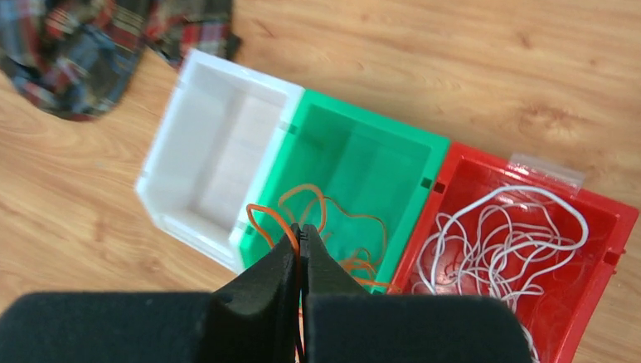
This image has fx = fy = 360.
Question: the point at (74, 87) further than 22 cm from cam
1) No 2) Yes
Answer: 2

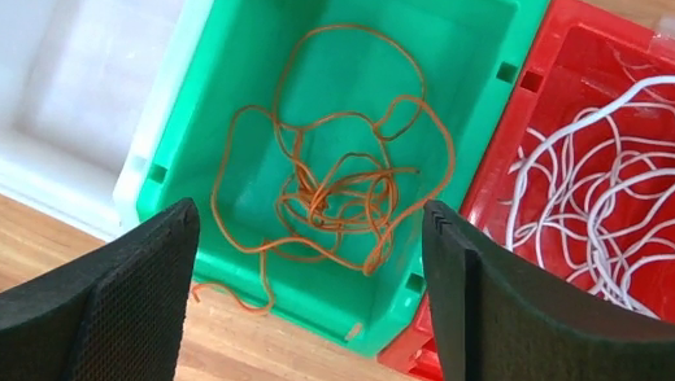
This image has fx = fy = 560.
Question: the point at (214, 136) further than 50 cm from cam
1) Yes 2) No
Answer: 2

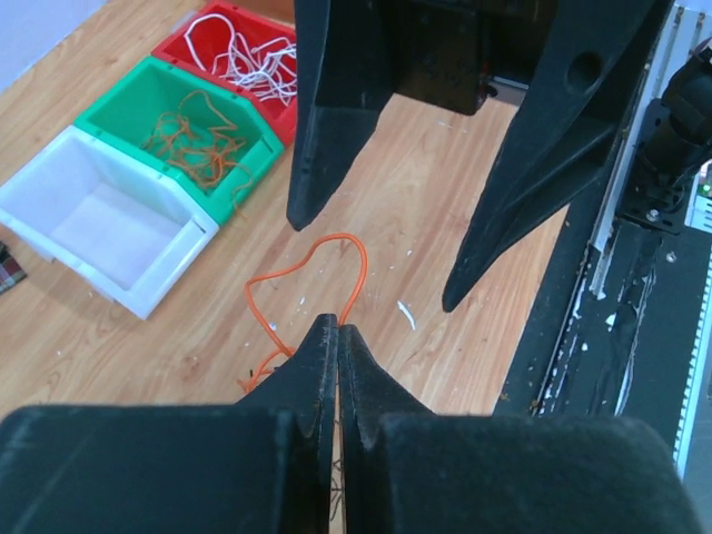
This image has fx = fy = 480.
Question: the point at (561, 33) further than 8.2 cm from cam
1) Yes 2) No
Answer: 1

